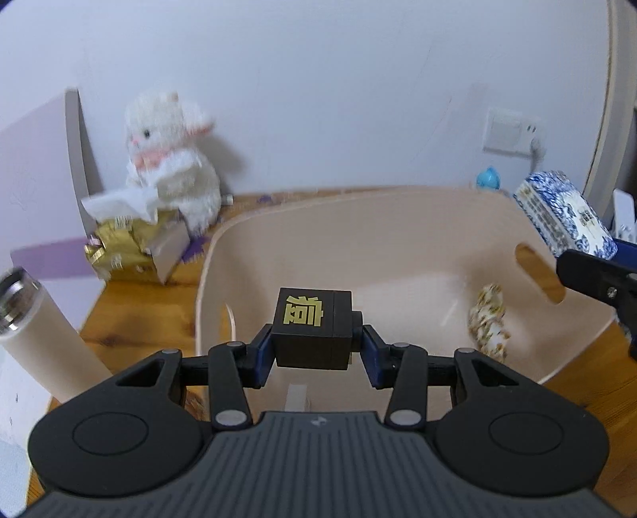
Is less or more of the blue-and-white pack at pixel (565,213) found on the photo's right half than on its left half?
A: less
B: more
B: more
If something moved straight from the lens to each object at the same pace, which trip, to the blue-and-white pack at pixel (565,213) or the shiny gold tissue pack at pixel (131,247), would be slower?
A: the blue-and-white pack
B: the shiny gold tissue pack
B: the shiny gold tissue pack
Suppose a pointer is wrongly resting on the crumpled white-and-gold patterned wrapper at pixel (490,323) instead of the shiny gold tissue pack at pixel (131,247). To fix it, should it slide right or left in the picture?
A: left
B: right
A: left
A scan reads the image's pixels row by row starting from the bottom. Which does it reach first, the crumpled white-and-gold patterned wrapper at pixel (490,323) or the fluffy white plush toy at pixel (171,159)?
A: the fluffy white plush toy
B: the crumpled white-and-gold patterned wrapper
B: the crumpled white-and-gold patterned wrapper
If the arm must stay on the far side of the blue-and-white pack at pixel (565,213) from the fluffy white plush toy at pixel (171,159), which side of the blue-and-white pack at pixel (565,213) should it be on, right or left?
A: left
B: right
B: right
